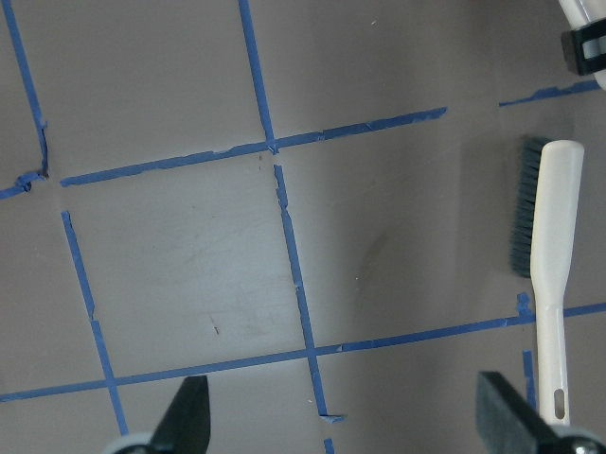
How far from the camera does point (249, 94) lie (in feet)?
1.492

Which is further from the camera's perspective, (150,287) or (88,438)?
(88,438)

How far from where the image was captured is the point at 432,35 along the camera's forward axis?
0.438 meters

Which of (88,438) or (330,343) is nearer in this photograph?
(330,343)

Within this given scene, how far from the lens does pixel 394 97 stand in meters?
0.451

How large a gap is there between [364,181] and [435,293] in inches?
5.85

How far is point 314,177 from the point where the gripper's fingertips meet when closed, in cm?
32.8

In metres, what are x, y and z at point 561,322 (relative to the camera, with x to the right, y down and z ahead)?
(0.251, 0.092, 0.430)

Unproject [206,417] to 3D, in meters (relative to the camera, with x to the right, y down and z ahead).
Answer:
(-0.032, 0.062, 0.143)

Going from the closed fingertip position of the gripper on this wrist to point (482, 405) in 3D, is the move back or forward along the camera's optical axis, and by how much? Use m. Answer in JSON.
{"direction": "back", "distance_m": 0.019}

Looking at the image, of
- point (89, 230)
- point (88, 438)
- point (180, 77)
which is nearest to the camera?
point (180, 77)

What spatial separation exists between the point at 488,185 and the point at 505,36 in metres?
0.149

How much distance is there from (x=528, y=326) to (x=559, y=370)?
6.7 cm

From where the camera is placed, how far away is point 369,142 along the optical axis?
0.459m

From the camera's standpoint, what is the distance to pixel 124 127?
465 millimetres

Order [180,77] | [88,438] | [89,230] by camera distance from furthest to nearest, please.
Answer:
[88,438] > [89,230] > [180,77]

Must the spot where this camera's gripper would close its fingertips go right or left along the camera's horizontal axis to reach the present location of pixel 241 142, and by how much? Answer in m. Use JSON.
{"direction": "left", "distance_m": 0.080}

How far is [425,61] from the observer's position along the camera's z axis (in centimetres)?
44.3

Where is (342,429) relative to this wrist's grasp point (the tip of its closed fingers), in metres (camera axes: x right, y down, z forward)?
(0.031, 0.181, 0.360)

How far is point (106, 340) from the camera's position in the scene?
51.0 centimetres

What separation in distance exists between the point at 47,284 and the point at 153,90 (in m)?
0.252

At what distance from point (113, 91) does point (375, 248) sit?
0.324 m

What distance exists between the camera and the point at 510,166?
45.9 cm

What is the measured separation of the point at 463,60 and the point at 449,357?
321mm

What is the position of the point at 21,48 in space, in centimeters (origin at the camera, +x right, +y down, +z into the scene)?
(-29.5, -18.7, 45.4)

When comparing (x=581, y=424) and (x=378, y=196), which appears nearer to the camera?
(x=378, y=196)

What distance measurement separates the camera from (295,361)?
507mm
